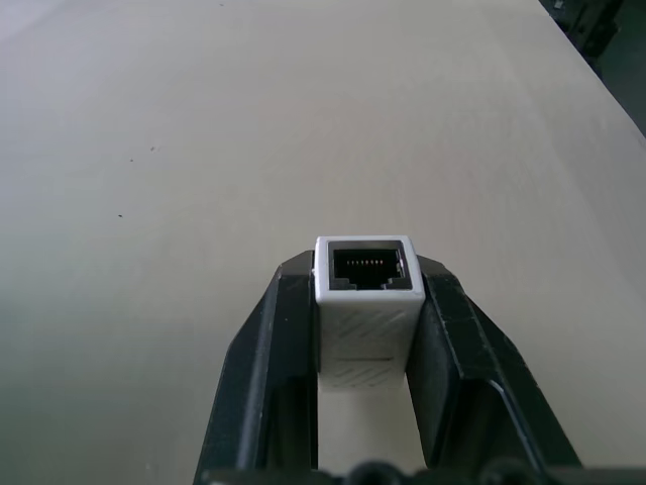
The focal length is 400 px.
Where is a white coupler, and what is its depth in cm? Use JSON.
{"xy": [363, 308], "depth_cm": 7.3}
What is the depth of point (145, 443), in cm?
8.5
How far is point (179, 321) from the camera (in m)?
0.106
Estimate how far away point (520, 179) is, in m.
0.154
